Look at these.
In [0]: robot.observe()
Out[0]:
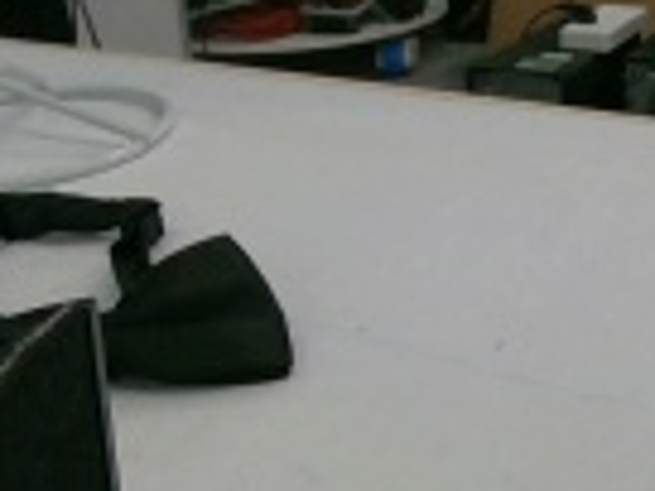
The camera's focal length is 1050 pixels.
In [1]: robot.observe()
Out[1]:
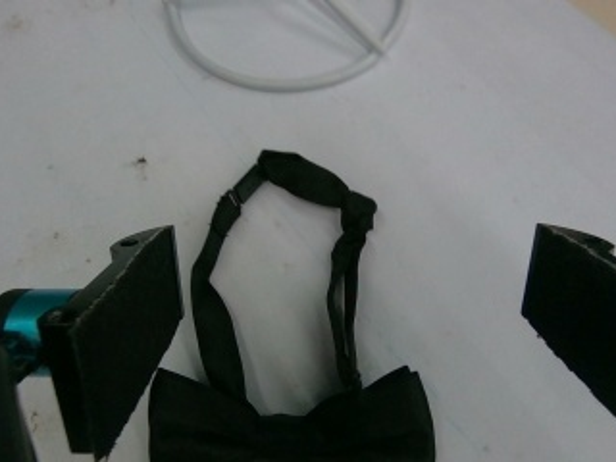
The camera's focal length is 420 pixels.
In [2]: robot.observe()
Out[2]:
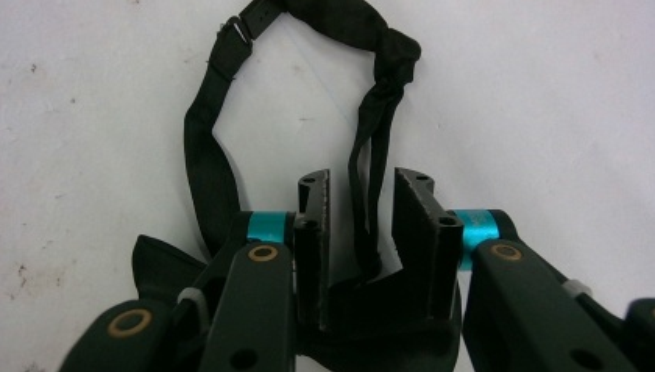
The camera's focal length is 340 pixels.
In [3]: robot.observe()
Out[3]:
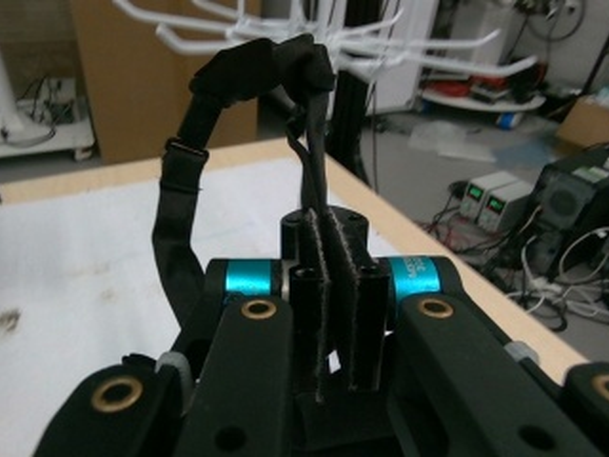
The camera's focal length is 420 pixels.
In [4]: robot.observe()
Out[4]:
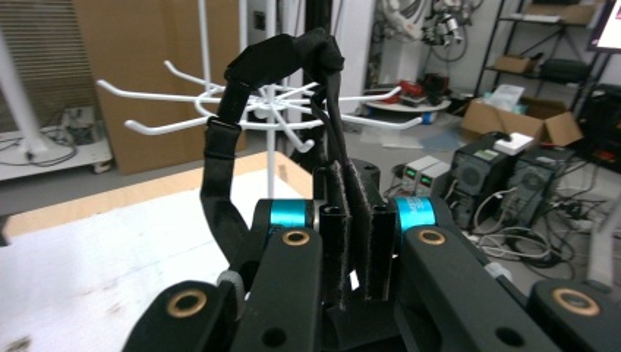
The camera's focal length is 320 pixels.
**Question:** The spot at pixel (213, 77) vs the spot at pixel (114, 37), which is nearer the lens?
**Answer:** spot at pixel (114, 37)

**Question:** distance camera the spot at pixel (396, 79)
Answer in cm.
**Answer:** 307.4

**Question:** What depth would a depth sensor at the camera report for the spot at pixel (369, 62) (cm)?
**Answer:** 310.0

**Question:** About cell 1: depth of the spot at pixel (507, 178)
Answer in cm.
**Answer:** 19.4

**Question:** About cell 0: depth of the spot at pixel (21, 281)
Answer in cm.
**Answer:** 33.2

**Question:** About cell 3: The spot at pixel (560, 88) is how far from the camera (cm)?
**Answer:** 291.1

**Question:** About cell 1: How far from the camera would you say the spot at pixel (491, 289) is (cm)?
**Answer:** 17.5

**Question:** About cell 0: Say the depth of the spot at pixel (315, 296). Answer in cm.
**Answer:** 30.4

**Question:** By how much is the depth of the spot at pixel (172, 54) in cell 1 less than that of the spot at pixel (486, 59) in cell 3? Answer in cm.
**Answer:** 268.4

